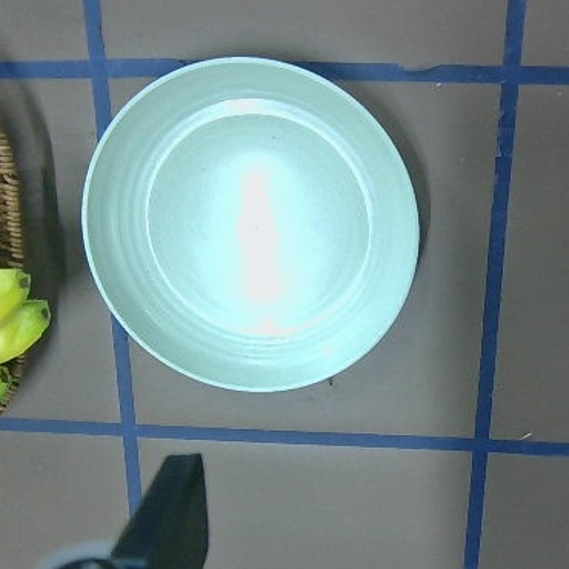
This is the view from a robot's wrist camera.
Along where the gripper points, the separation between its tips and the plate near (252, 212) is 0.29 meters.
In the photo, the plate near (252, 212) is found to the left of the gripper.
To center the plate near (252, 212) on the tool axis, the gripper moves 0.09 meters left and 0.03 meters up.
